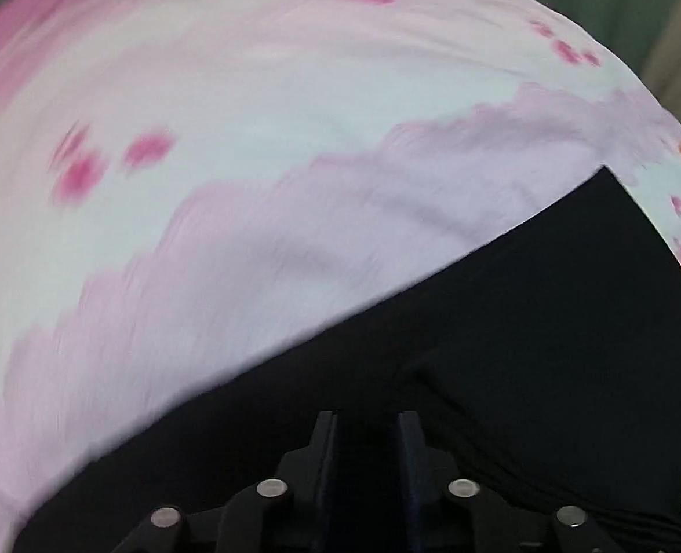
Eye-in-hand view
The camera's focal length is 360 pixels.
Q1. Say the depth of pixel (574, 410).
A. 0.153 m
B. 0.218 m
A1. A.

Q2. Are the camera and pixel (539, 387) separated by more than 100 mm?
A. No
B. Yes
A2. B.

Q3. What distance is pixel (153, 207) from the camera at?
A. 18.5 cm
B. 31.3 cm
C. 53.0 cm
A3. A.

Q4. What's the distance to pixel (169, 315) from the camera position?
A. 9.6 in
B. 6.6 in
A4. B.

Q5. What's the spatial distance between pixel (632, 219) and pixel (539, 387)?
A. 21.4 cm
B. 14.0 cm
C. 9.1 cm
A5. A.

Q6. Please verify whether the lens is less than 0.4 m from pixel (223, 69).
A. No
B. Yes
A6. B.

